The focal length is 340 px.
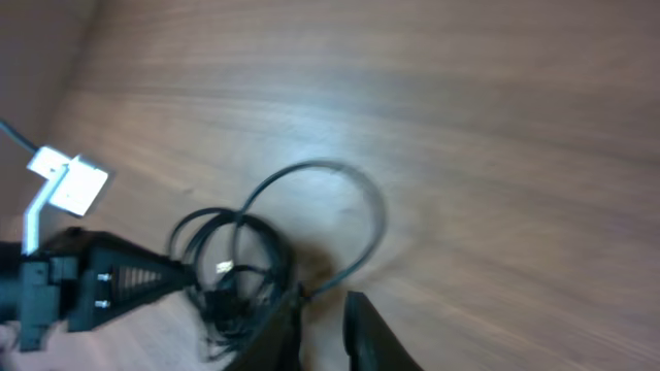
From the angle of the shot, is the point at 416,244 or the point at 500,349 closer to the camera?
the point at 500,349

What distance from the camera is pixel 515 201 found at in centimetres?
25.8

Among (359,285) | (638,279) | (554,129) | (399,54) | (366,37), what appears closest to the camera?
(638,279)

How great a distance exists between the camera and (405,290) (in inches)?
11.15

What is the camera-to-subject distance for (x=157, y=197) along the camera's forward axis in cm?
48.5

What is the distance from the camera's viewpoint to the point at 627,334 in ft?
0.689

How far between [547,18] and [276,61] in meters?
0.289

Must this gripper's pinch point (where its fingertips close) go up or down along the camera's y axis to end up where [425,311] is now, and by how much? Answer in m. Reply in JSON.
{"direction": "down", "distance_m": 0.069}

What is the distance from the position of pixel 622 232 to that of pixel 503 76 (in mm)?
146

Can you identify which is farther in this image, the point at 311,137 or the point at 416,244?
the point at 311,137

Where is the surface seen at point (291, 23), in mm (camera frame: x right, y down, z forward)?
(-45, -207, 427)

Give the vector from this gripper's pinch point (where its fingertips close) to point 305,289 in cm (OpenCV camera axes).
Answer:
(-2.0, 6.8, 23.5)

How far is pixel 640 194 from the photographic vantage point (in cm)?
22.2

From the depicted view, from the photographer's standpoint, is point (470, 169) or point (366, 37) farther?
point (366, 37)

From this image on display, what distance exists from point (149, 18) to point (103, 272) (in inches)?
22.19

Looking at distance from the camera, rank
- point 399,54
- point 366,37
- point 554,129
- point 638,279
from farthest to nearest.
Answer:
point 366,37 > point 399,54 > point 554,129 > point 638,279

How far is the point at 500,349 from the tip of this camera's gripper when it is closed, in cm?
21.1

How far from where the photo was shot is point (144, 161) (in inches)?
20.54

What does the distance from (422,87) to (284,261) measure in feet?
0.689

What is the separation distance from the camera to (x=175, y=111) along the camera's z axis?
20.11 inches

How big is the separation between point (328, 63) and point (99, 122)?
50.0 centimetres

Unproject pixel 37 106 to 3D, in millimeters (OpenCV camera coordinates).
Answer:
(-647, -175, 741)

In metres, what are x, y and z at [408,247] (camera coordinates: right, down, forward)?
(0.071, 0.055, 0.290)

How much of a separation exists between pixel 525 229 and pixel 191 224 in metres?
0.375

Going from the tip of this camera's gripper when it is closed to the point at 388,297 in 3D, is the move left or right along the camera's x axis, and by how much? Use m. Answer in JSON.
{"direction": "right", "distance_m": 0.054}

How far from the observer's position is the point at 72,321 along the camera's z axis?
0.774ft

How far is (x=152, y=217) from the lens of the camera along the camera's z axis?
48.0 cm
